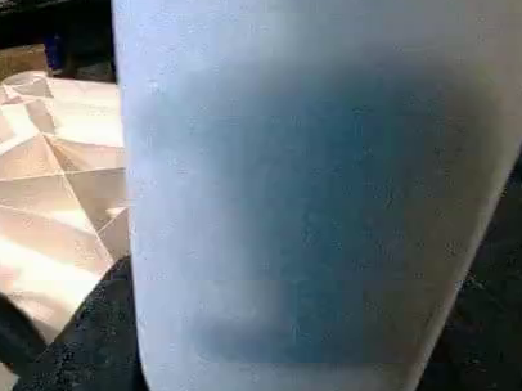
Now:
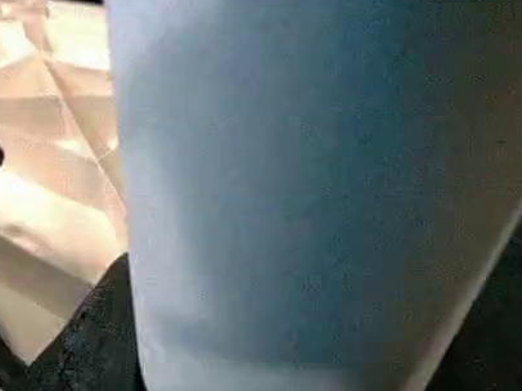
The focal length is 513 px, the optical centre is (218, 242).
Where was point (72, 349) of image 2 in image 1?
on the gripper
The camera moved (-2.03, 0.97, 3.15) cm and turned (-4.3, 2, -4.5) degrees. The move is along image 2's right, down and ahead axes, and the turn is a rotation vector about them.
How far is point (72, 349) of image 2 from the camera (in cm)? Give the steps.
In image 1: it moves with the camera, so can't triangulate
Depth: about 7.0 cm
